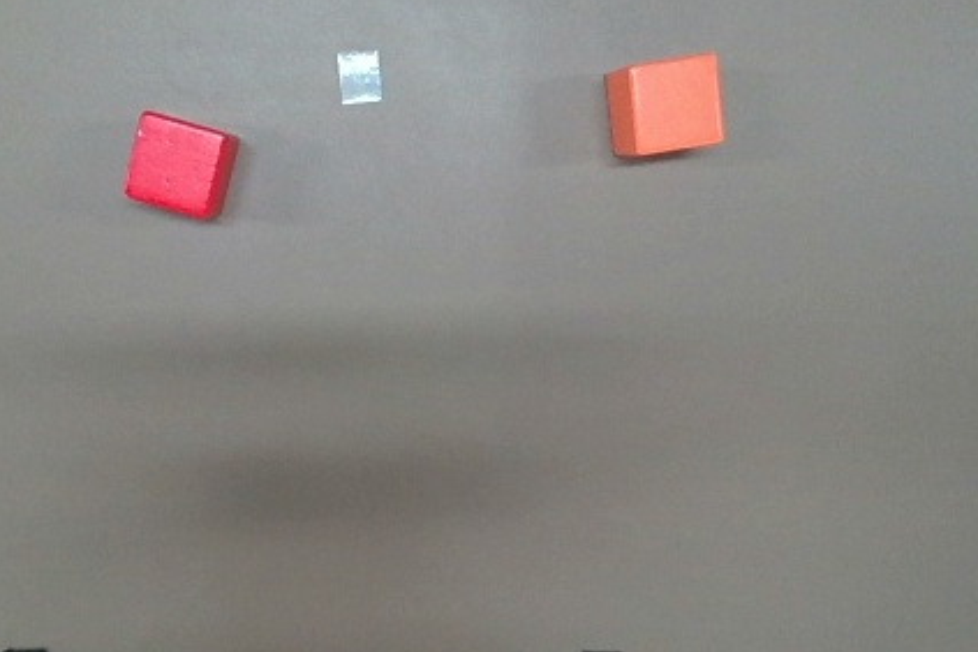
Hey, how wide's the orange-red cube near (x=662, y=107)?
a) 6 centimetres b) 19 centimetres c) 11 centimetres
a) 6 centimetres
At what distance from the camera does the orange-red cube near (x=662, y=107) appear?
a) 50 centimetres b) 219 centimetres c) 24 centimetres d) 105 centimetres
a) 50 centimetres
